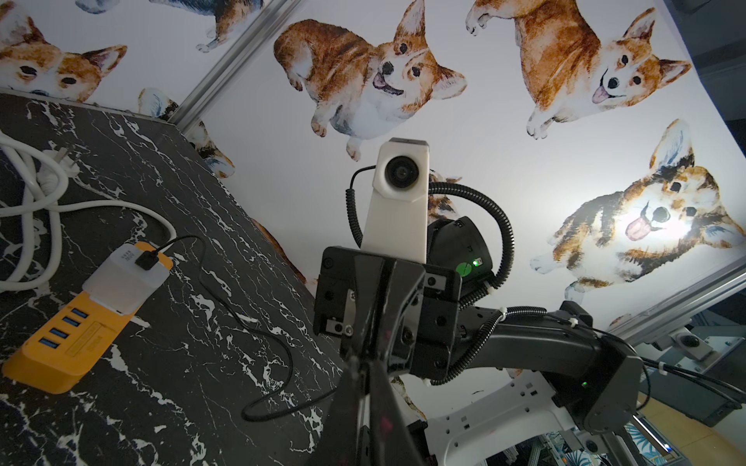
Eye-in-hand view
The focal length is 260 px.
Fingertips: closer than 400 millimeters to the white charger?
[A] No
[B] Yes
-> B
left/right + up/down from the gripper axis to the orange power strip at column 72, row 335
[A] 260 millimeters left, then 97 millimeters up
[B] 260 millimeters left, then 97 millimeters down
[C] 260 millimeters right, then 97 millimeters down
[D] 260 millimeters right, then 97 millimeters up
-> B
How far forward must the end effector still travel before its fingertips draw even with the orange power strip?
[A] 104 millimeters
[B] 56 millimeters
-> A
